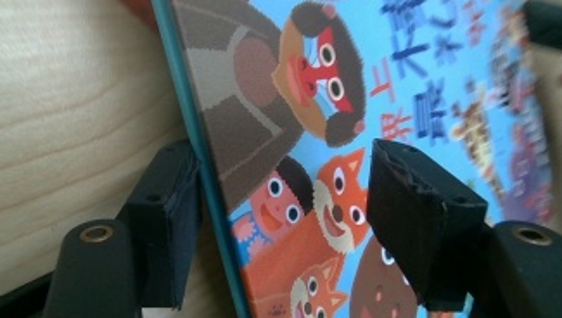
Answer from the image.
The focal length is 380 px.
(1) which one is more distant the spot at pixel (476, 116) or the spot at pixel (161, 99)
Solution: spot at pixel (476, 116)
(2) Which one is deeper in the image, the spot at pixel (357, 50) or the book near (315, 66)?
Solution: spot at pixel (357, 50)
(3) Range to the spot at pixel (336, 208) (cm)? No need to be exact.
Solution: 13
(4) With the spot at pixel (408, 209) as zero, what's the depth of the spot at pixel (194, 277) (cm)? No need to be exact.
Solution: 3
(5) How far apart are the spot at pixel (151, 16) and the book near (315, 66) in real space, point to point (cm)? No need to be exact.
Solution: 5
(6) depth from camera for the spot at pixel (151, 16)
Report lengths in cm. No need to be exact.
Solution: 10
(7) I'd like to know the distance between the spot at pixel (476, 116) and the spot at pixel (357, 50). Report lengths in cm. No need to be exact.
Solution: 11
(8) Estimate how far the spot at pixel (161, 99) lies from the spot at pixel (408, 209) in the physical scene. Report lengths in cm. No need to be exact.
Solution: 7
